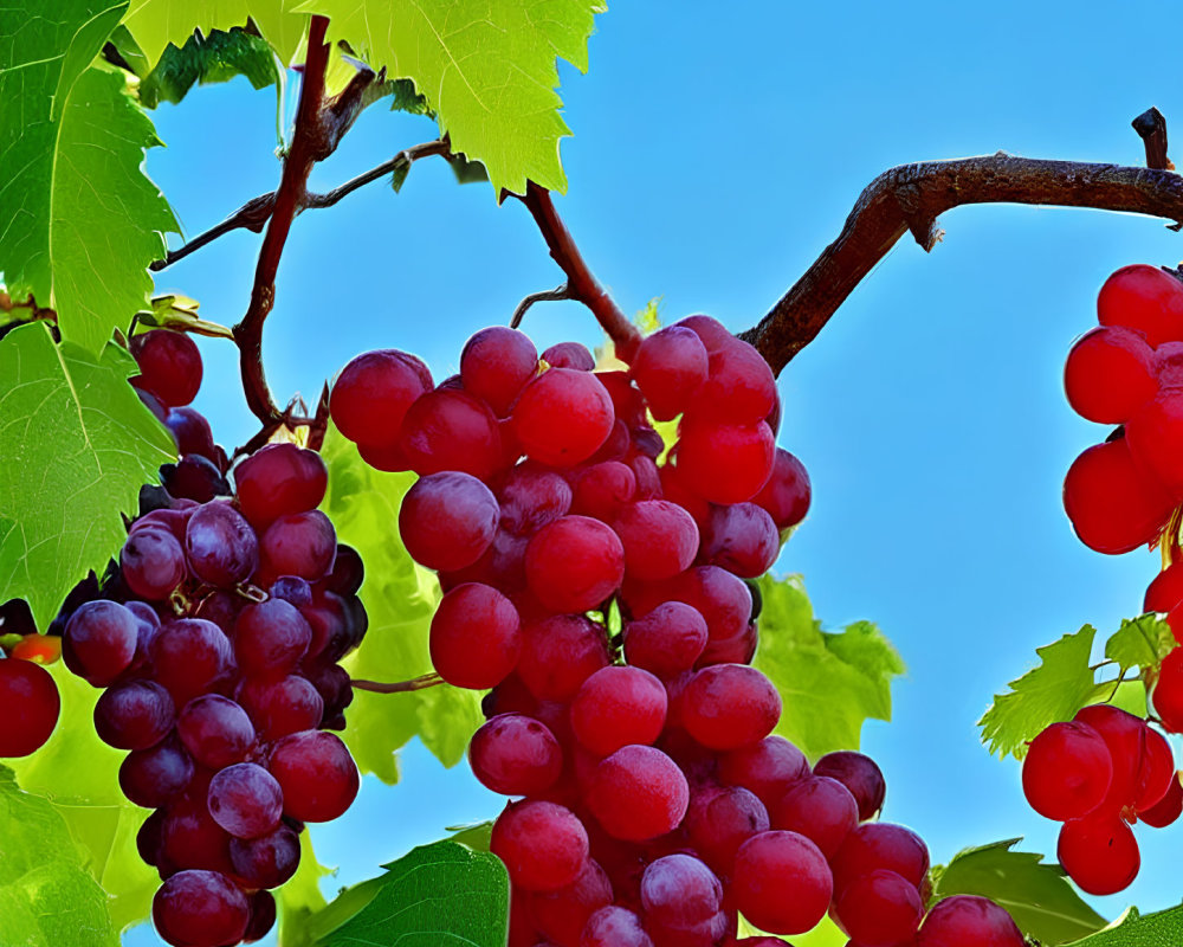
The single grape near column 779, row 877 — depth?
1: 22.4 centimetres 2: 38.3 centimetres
2: 38.3 centimetres
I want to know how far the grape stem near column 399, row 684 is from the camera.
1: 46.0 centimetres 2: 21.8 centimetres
1: 46.0 centimetres
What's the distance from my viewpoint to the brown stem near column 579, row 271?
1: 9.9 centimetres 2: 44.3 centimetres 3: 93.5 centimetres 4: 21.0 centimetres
2: 44.3 centimetres
